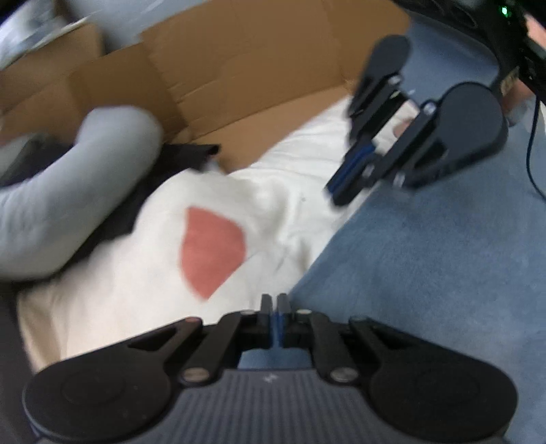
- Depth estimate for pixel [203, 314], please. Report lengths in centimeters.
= 16.1
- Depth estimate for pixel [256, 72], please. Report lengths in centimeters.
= 34.6
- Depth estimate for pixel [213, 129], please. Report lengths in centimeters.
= 40.1
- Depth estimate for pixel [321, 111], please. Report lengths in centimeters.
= 36.6
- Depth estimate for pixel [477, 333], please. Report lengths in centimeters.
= 12.9
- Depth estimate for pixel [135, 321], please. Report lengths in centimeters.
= 15.4
